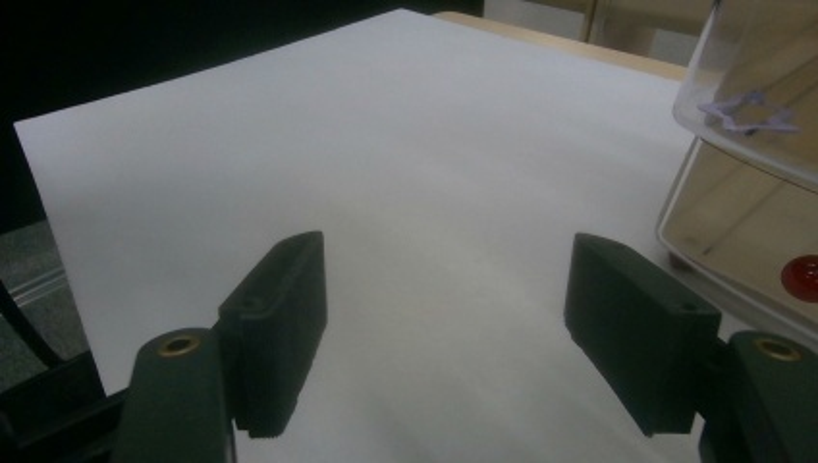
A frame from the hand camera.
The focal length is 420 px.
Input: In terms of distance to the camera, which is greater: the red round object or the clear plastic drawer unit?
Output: clear plastic drawer unit
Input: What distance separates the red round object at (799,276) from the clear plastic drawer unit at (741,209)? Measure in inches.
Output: 1.8
